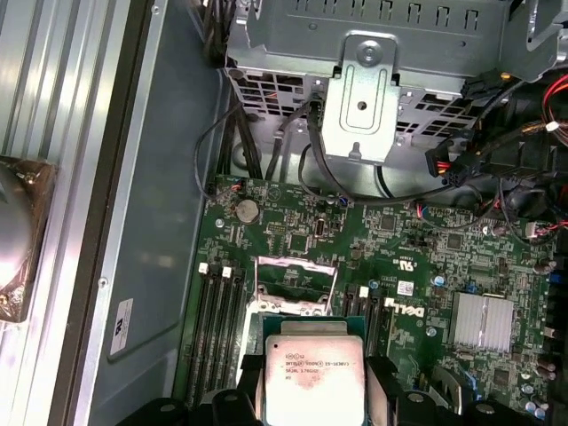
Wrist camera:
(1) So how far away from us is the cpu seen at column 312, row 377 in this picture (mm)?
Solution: Approx. 144mm
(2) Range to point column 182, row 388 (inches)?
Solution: Approx. 12.0in
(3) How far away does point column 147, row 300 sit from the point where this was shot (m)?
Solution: Approx. 0.232m
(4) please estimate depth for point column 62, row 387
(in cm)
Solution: Approx. 16.1cm
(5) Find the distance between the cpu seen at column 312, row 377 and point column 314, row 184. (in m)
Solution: Approx. 0.205m
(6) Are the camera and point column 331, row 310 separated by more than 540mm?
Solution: No
